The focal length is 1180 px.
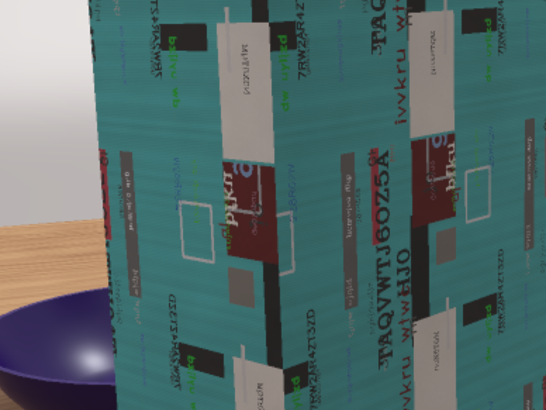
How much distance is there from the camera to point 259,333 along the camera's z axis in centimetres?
25.9

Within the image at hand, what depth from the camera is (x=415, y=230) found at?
28.4cm

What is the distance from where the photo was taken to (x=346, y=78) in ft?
0.856

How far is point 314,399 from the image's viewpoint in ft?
0.865
